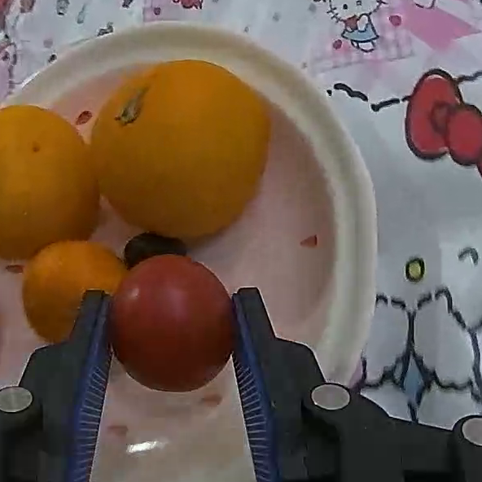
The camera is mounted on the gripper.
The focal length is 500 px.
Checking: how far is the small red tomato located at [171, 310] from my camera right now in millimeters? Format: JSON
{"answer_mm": 104}
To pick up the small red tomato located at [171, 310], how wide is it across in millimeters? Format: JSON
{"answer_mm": 27}
